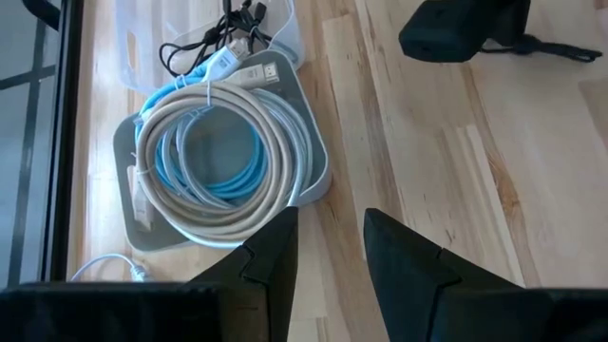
How far should the fingers shift up or down, in the wrist frame, to be in line with the white bin at 186,17? Reply in plain English. -> About 115 millimetres up.
The gripper must shift which way to line up with the white bin at 186,17, left or right? Reply in plain English. -> Going by the photo, left.
How far does the arm still need to advance before the fingertips are even with the white bin at 186,17? Reply in plain English. -> About 379 millimetres along the axis.
